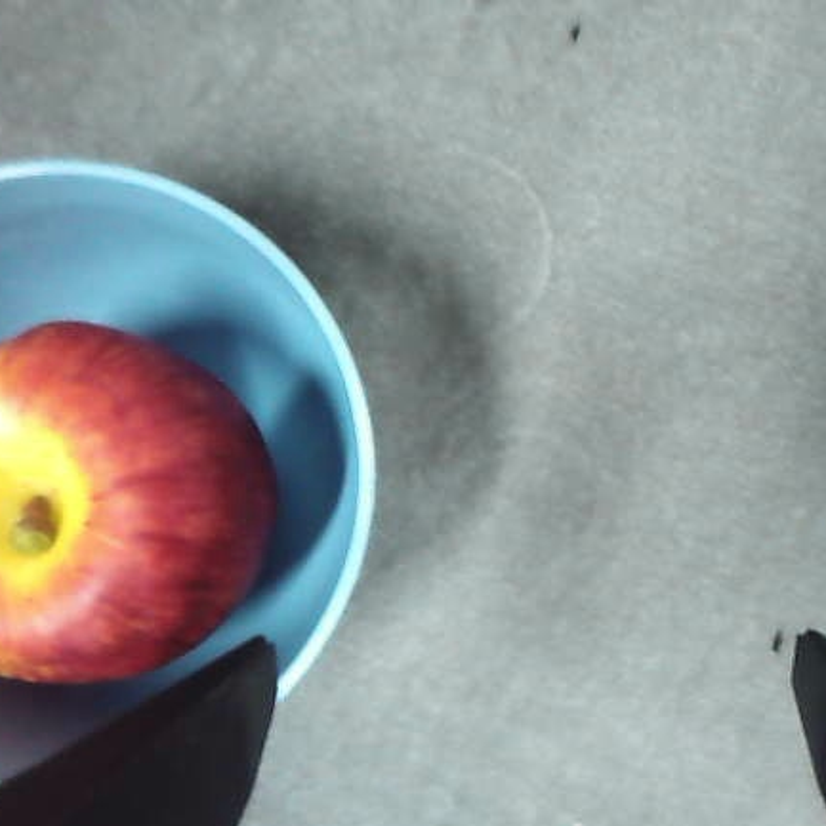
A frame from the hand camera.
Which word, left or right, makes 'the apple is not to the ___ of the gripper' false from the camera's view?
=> Left.
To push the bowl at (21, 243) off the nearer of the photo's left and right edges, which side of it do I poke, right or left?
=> Right.
